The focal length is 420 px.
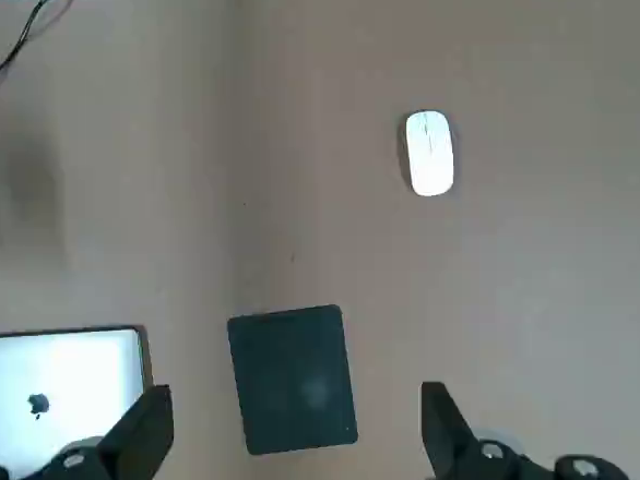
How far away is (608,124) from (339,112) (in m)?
0.364

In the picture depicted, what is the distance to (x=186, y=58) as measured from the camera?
0.570 metres

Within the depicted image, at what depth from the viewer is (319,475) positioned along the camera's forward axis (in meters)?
0.616

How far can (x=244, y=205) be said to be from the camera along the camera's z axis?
1.921ft

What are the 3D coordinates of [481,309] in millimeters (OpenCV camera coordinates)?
(225, 97, 588)

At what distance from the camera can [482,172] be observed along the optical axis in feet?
1.878

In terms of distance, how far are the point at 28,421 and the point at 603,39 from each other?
0.960m

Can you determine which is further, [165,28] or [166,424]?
[165,28]

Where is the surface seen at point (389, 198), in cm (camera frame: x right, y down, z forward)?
(9.5, -5.8, 57.9)

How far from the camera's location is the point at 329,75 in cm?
56.7

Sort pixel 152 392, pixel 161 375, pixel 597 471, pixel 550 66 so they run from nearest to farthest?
pixel 597 471 → pixel 152 392 → pixel 550 66 → pixel 161 375

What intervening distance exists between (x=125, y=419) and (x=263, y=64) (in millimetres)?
536

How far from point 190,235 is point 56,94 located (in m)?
0.267

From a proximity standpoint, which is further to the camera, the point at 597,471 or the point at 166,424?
the point at 166,424

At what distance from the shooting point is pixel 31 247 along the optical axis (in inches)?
23.62

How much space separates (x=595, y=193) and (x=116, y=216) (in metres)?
0.663

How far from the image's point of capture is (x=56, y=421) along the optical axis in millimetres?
613

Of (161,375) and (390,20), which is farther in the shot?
(161,375)

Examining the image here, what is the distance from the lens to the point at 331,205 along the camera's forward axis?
1.910 feet

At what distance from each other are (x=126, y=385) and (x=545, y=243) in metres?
0.623

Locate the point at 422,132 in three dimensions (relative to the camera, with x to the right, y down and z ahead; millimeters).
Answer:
(134, -141, 552)

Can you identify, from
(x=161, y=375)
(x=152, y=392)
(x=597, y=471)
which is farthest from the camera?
(x=161, y=375)

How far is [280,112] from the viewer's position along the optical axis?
57.3cm
